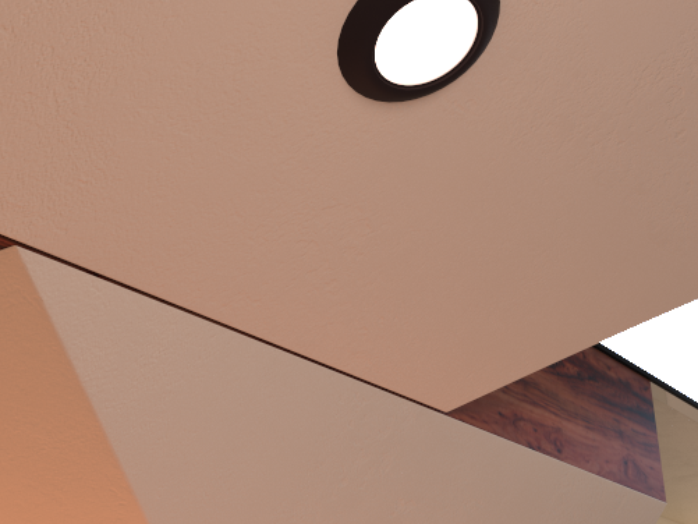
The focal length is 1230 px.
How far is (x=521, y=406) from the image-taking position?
2.74 m

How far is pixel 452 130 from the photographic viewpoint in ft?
6.03

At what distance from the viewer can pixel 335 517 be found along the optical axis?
2.30m

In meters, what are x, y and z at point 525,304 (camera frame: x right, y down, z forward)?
(0.33, 0.08, 2.27)

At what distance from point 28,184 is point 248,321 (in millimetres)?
488

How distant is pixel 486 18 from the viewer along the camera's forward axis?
167 cm

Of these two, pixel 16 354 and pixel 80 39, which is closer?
pixel 80 39

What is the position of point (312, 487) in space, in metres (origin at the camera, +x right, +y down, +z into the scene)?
(-0.07, 0.41, 2.22)

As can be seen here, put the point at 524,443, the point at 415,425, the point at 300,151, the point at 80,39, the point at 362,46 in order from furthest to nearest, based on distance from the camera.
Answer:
1. the point at 524,443
2. the point at 415,425
3. the point at 300,151
4. the point at 362,46
5. the point at 80,39

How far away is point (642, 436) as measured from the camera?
10.9ft

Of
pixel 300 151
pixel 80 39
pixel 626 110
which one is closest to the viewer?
pixel 80 39

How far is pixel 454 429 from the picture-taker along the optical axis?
2.47 m

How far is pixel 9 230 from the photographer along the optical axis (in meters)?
1.58

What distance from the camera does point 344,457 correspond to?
7.38 feet

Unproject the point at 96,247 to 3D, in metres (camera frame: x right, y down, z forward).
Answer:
(-0.34, -0.02, 1.67)

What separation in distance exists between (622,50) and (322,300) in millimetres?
602

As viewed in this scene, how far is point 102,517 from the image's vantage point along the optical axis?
1.98m

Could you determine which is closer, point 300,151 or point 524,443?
point 300,151

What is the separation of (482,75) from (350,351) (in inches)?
22.4

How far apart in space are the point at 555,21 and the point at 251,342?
678 mm

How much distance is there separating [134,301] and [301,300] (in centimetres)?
30

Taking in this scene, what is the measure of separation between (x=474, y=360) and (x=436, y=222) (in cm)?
44

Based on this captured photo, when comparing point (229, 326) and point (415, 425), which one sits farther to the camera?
point (415, 425)
